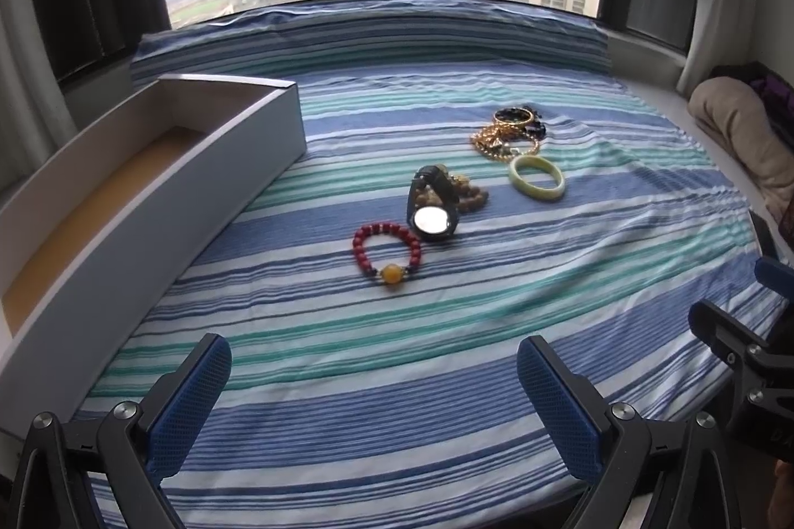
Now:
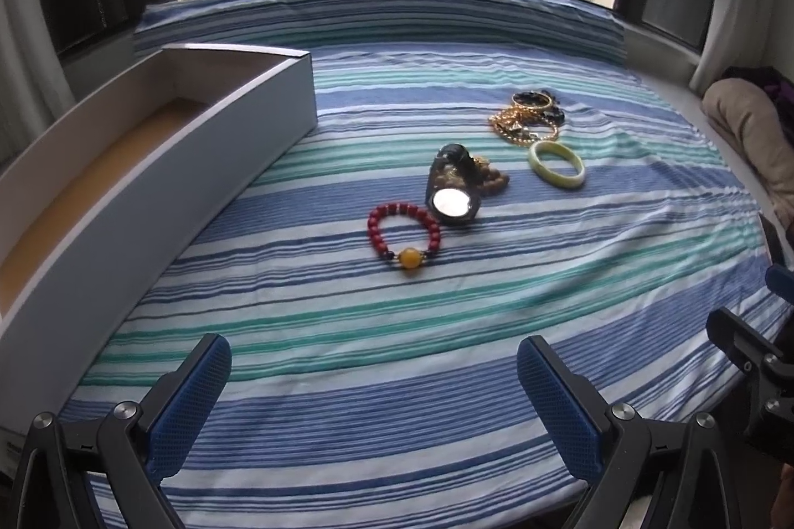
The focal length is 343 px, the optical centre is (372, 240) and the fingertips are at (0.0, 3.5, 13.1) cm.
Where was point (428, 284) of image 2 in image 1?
[409, 297]
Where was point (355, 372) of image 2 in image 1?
[342, 379]
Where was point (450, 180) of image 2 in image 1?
[430, 199]
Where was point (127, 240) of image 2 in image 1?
[132, 262]
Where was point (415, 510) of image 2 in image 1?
[399, 507]
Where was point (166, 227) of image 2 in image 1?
[167, 250]
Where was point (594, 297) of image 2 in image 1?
[573, 304]
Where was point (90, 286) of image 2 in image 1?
[98, 305]
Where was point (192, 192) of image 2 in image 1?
[190, 217]
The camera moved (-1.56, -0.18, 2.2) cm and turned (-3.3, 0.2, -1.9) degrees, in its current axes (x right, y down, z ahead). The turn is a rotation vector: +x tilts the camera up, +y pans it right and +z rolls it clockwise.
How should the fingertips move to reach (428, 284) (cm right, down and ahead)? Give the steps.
In image 1: (409, 297)
Lens distortion: small
Corrected for the turn = (409, 297) rotated by (3.3, -0.2, 1.9) degrees = (406, 278)
Disparity in x = 406 - 428 = -22 px
Pixels from centre = 406 - 372 = 34 px
Depth = (focal length · move right - pixels from centre · move ahead) / disparity = (343 · (-1.56) - 34 · 2.2) / (-22) = (-535.08 - 74.8) / (-22) = -609.88 / (-22) = 27.7 cm
Right of the camera ≈ 4.6 cm
Down from the camera ≈ 3.7 cm
Offset = (right, down, depth) - fingertips = (4.6, 3.7, 27.7) - (0.0, 3.5, 13.1) = (4.6, 0.2, 14.6) cm
Between the fingers? no
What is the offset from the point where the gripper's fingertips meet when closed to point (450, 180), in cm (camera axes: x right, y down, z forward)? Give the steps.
In image 1: (430, 199)
Lens distortion: too large to triangulate
Depth by eye ≈ 33.9 cm
Right of the camera ≈ 8.0 cm
Down from the camera ≈ -6.1 cm
Offset = (right, down, depth) - fingertips = (8.0, -6.1, 33.9) - (0.0, 3.5, 13.1) = (8.0, -9.6, 20.8) cm
Between the fingers? no
